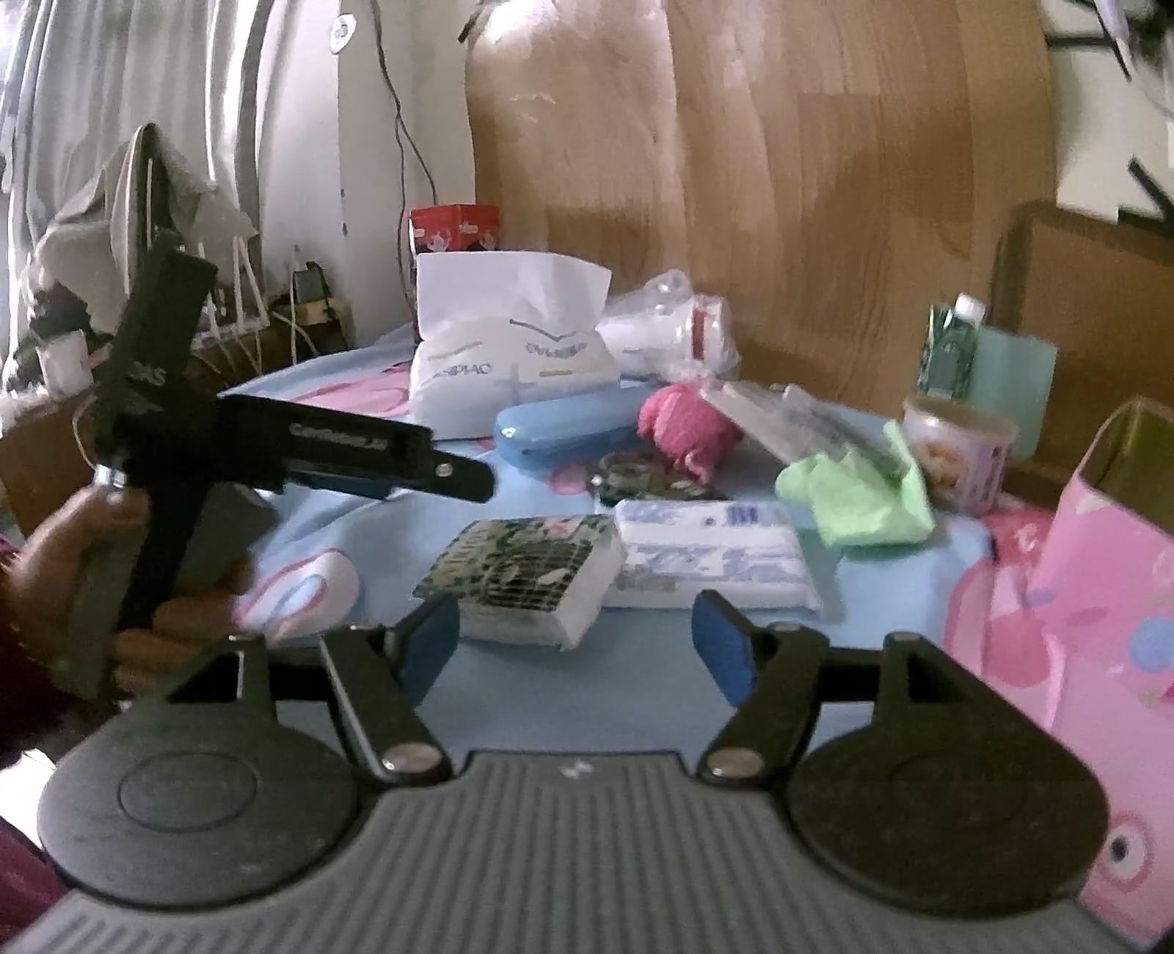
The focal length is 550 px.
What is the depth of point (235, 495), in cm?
18.5
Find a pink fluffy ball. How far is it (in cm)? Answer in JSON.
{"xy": [686, 430], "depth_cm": 31.2}
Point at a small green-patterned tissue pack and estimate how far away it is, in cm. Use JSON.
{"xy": [529, 579], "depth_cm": 19.0}
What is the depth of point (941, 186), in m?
0.375
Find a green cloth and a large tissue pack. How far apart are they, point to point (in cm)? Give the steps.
Green cloth: at (858, 492), depth ~ 25.4 cm
Large tissue pack: at (507, 352), depth ~ 39.6 cm
Offset in the image plane ~ 21.8 cm
Depth offset = 39.6 - 25.4 = 14.2 cm
Total distance = sqrt(offset in the image plane**2 + depth offset**2) = sqrt(21.8**2 + 14.2**2) = 26.0 cm
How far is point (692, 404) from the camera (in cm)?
31.3
